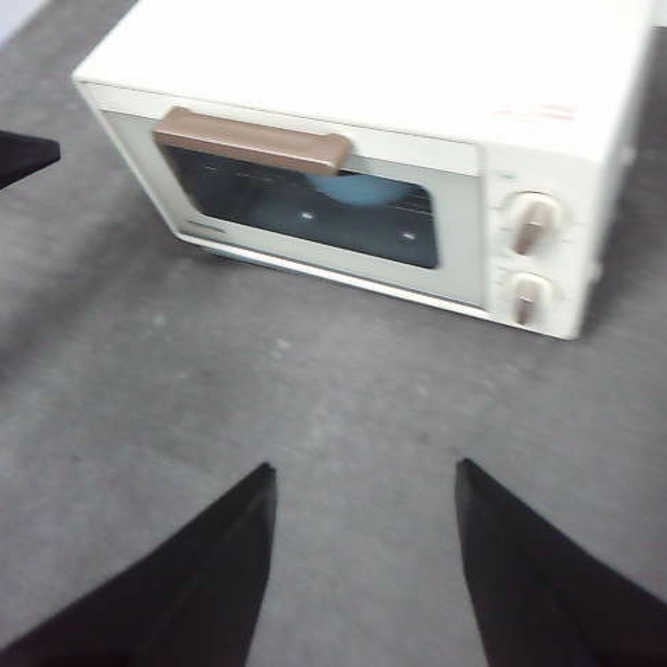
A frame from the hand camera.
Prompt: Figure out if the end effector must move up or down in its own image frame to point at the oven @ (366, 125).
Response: Up

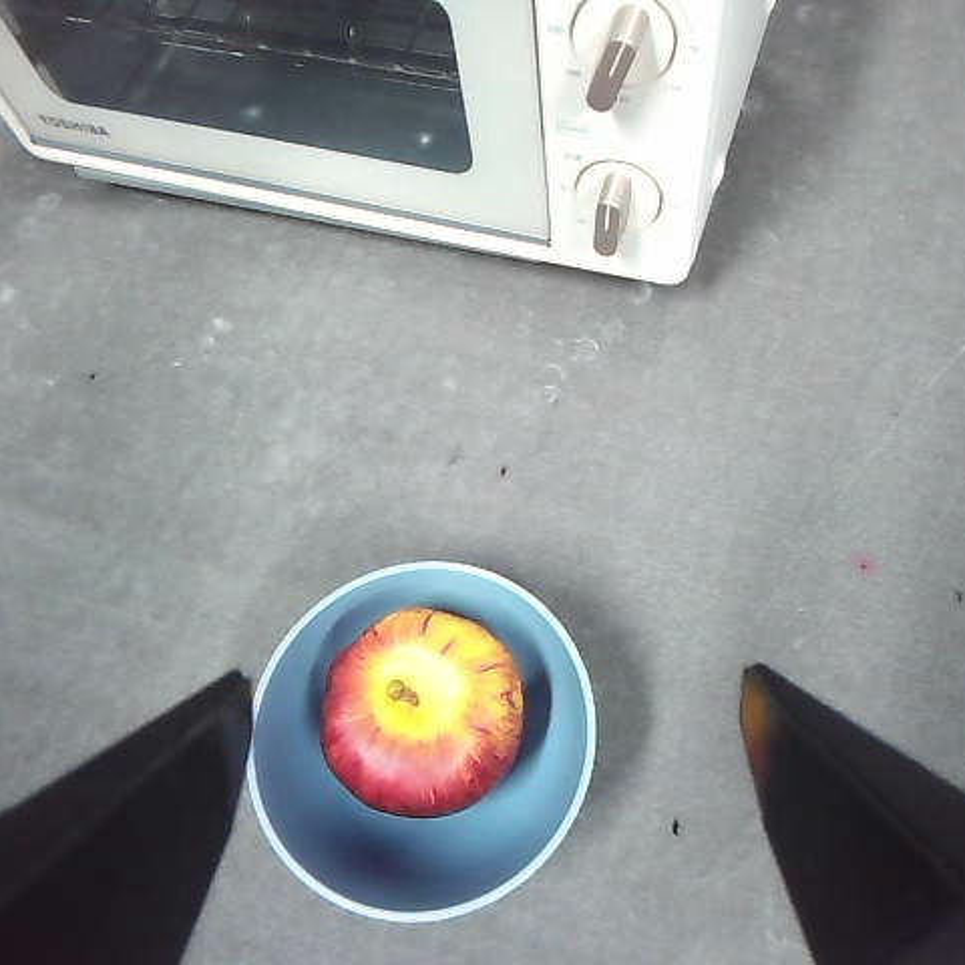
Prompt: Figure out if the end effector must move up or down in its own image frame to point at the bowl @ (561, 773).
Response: Down

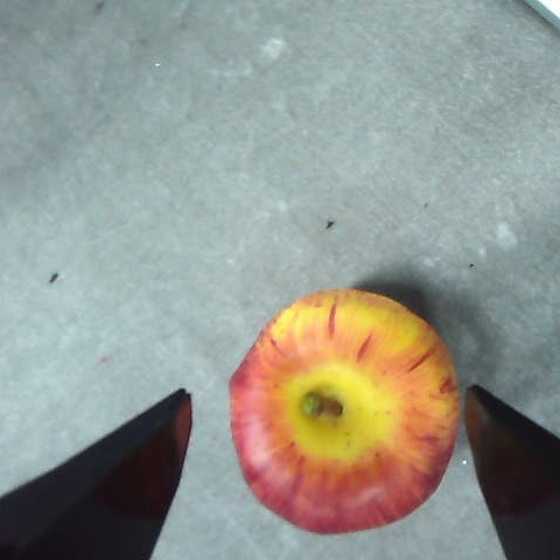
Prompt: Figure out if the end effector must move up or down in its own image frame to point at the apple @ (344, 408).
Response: Down

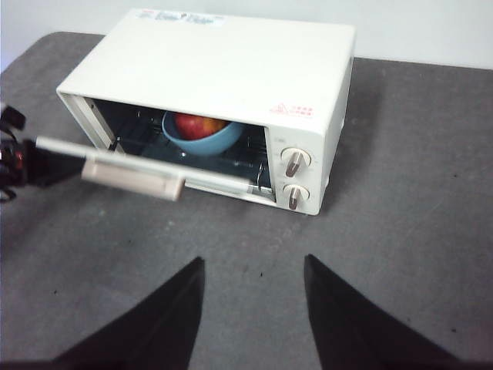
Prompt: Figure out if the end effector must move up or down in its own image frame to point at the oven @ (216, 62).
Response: Up

